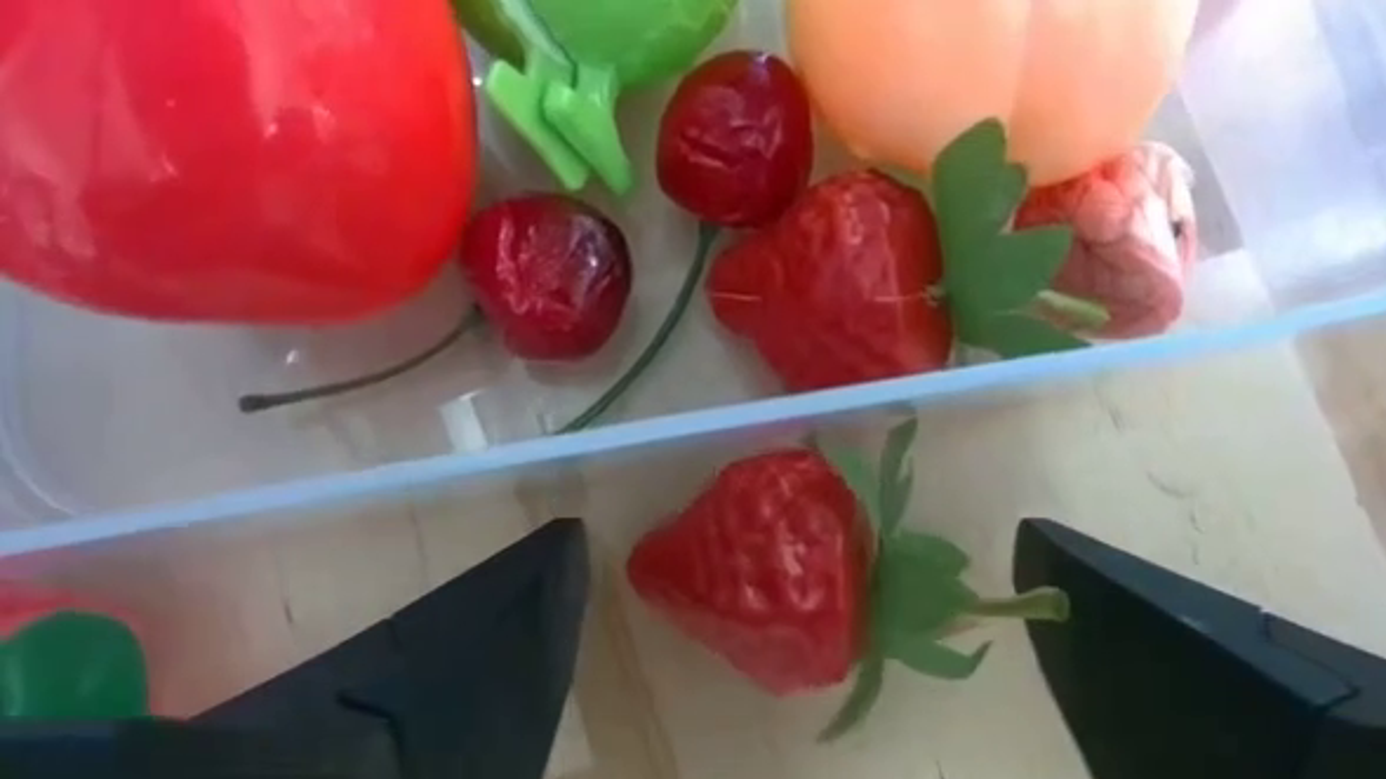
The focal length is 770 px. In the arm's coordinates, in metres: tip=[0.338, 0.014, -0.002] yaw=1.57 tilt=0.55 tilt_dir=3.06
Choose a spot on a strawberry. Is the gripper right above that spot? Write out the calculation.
Strawberry: pixel (773, 566)
Going straight down, the gripper lands at: (824, 551)
Gap right in the picture ≈ -0.009 m
Gap up in the picture ≈ -0.002 m
Picture right, in the arm's axes = (cos(yaw), sin(yaw)) = (cos(1.57), sin(1.57)) = (0.001, 1.000)
Picture up, in the arm's axes = (-sin(yaw), cos(yaw)) = (-1.000, 0.001)
Move = gap right × picture right + gap up × picture up = -0.009 × (0.001, 1.000) + (-0.002) × (-1.000, 0.001) = (0.002, -0.009) m
Target = tip + move = (0.338, 0.014) + (0.002, -0.009) = (0.340, 0.005) m
Length of the move = √(0.002² + (-0.009)²) = 0.009 m
Lined up (within 0.02 m)? 0.009 < 0.02, so yes
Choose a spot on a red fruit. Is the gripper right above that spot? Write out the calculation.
Red fruit: pixel (224, 154)
Going straight down, the gripper lands at: (824, 551)
Gap right in the picture ≈ -0.063 m
Gap up in the picture ≈ 0.036 m
Picture right, in the arm's axes = (cos(yaw), sin(yaw)) = (cos(1.57), sin(1.57)) = (0.001, 1.000)
Picture up, in the arm's axes = (-sin(yaw), cos(yaw)) = (-1.000, 0.001)
Move = gap right × picture right + gap up × picture up = -0.063 × (0.001, 1.000) + 0.036 × (-1.000, 0.001) = (-0.036, -0.063) m
Target = tip + move = (0.338, 0.014) + (-0.036, -0.063) = (0.302, -0.049) m
Length of the move = √((-0.036)² + (-0.063)²) = 0.073 m
Lined up (within 0.02 m)? 0.073 ≥ 0.02, so no
